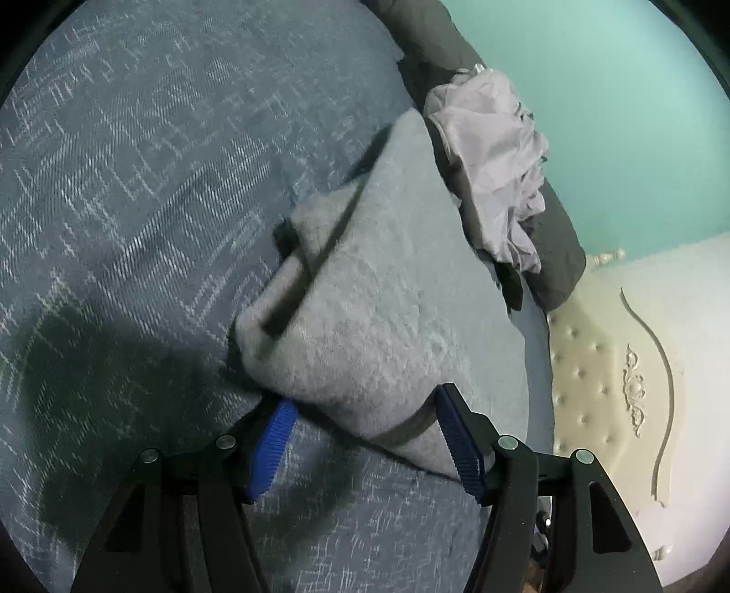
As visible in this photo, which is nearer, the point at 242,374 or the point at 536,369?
the point at 242,374

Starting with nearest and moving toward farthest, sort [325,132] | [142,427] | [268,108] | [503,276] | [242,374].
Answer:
[142,427], [242,374], [268,108], [325,132], [503,276]

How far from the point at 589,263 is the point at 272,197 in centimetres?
151.5

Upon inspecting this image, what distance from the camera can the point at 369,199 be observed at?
0.348 feet

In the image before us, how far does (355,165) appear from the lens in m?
0.179

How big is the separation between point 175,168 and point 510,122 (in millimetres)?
431

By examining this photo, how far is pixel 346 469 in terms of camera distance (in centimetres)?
13.1

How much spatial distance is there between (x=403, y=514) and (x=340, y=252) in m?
0.177

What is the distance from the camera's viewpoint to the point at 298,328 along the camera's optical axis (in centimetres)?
7.8

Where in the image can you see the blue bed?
[137,182]

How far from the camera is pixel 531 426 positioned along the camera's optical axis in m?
0.604

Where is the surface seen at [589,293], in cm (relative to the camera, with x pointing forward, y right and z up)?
(99.6, 103.8, 8.2)

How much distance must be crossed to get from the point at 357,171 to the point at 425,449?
0.181m

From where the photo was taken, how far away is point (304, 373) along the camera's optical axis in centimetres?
8.1

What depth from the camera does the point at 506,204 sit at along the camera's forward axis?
442 millimetres

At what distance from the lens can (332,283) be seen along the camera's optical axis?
8.4cm

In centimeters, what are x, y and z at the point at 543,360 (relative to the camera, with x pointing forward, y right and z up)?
(87.9, 65.9, -18.4)

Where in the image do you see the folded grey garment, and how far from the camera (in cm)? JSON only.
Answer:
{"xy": [388, 310], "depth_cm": 9.4}
